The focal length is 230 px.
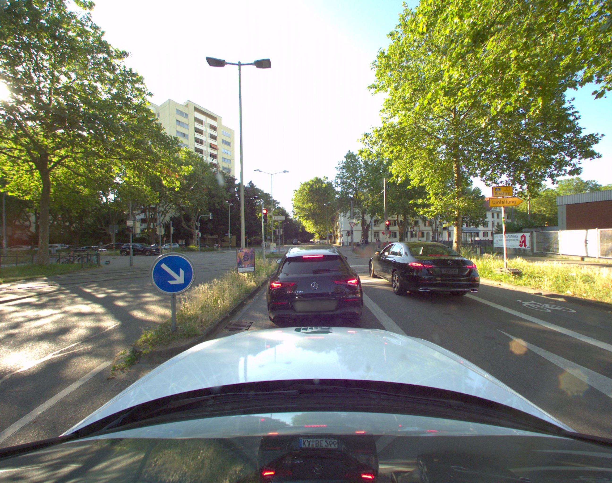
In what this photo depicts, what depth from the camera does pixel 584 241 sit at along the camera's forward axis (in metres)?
13.2

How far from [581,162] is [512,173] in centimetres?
458

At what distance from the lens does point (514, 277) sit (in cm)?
800

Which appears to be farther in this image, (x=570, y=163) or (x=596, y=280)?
(x=570, y=163)

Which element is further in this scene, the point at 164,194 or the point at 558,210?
the point at 164,194

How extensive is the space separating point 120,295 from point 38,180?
674 inches

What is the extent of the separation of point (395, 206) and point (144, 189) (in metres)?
28.3

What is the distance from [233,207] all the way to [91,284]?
48.7 metres

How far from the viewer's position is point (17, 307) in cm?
606

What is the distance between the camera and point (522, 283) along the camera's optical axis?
283 inches

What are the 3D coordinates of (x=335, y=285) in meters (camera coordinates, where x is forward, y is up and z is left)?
(3.77, -0.73, -0.42)

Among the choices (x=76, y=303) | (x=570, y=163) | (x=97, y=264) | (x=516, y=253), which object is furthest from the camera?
(x=516, y=253)

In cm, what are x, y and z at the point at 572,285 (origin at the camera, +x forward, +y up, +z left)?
(634, -124, -726)

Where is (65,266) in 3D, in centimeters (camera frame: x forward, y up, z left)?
(1436, -164, 1532)

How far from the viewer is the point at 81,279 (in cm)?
1080

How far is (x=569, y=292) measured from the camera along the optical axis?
594 centimetres

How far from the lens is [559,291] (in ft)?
20.0

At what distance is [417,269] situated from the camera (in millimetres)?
5403

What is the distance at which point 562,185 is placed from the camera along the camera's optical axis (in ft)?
260

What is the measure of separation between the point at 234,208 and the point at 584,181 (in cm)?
11426

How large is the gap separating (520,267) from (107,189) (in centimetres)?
2731

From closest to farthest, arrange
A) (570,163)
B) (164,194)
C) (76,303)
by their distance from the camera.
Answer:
(76,303) < (570,163) < (164,194)

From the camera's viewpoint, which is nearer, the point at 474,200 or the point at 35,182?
the point at 474,200
